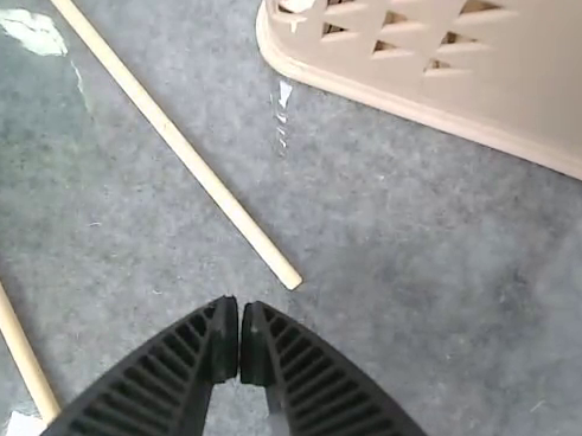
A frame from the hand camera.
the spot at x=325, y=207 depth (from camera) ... 18 centimetres
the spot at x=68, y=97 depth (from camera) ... 19 centimetres
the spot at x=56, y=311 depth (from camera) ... 18 centimetres
